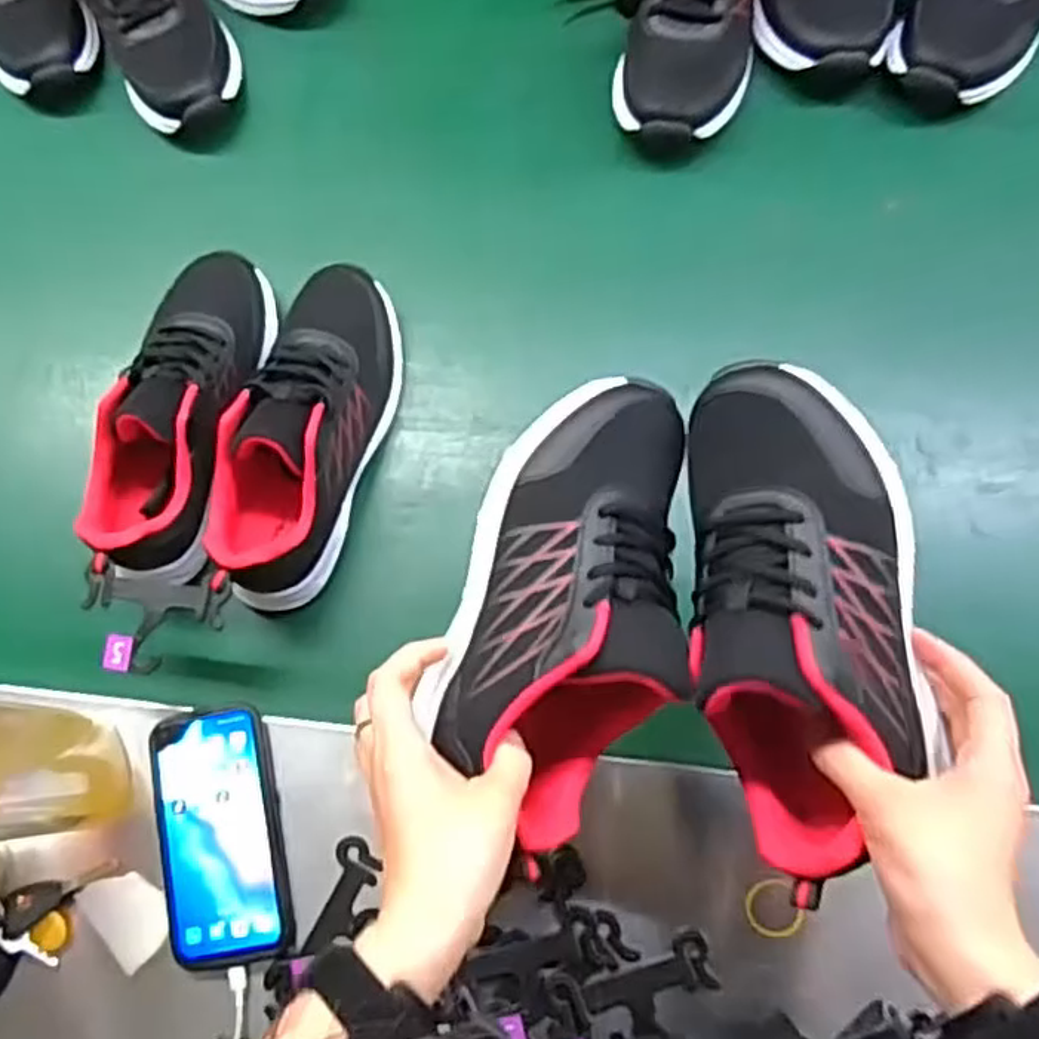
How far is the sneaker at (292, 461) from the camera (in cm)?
64.2
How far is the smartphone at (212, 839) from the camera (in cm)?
59.2
